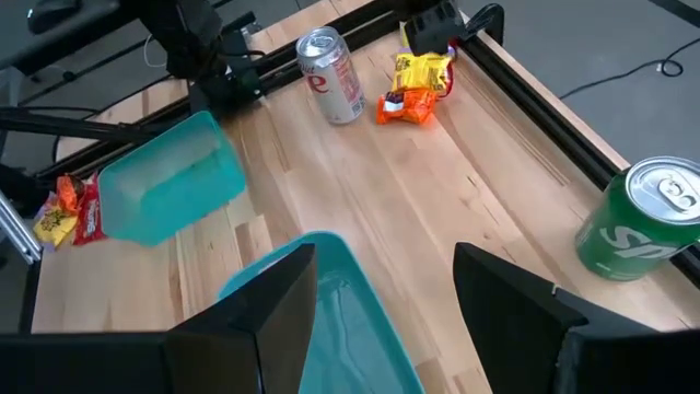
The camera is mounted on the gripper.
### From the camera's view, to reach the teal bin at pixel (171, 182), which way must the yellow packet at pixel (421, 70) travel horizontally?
Left

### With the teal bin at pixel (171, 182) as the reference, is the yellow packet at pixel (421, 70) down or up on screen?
Up

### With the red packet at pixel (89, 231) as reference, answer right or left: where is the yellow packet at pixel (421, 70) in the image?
Right

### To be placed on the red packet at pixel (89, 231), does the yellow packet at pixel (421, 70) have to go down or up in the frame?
Down

